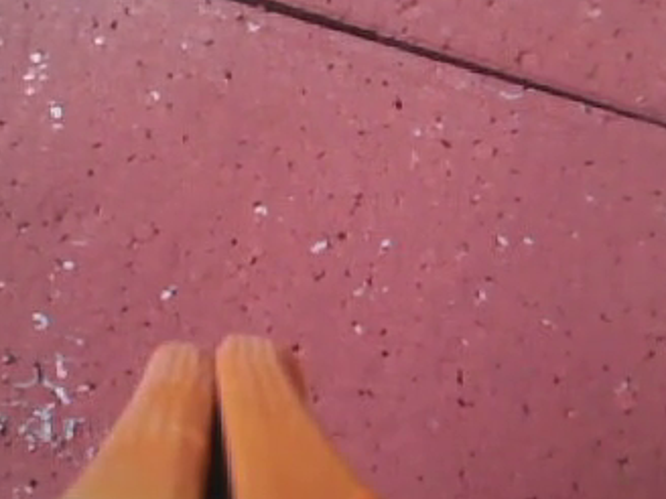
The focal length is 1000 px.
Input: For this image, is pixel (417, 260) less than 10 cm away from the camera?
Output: No.
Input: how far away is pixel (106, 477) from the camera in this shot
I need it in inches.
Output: Depth: 3.3 in.
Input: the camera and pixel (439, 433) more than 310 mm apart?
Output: No.
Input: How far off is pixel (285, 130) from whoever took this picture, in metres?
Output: It's 0.200 m away.
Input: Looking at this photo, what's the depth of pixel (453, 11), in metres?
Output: 0.201 m or so.
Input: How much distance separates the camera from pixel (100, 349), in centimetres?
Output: The camera is 20.0 cm from pixel (100, 349).
